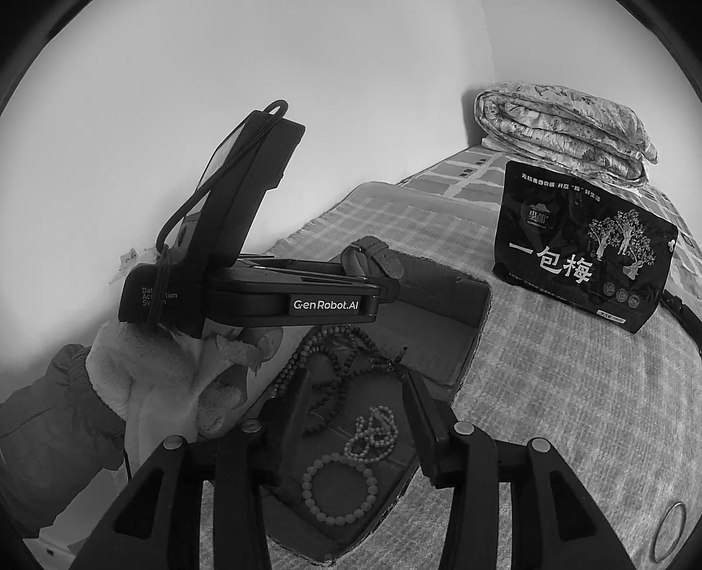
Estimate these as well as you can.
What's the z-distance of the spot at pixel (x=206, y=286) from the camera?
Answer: 9.8 centimetres
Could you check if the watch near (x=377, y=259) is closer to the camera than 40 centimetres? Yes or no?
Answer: yes
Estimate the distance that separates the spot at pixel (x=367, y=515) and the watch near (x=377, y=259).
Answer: 19.7 centimetres
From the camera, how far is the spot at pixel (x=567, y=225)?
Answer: 21.7 centimetres
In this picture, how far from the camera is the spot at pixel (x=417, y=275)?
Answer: 27.4 centimetres
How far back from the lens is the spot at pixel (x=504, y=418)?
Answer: 19.2 centimetres
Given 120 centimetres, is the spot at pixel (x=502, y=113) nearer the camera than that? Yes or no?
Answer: yes
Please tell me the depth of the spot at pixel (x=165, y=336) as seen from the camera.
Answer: 9.3 centimetres
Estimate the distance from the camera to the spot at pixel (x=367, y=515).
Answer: 15.3 centimetres
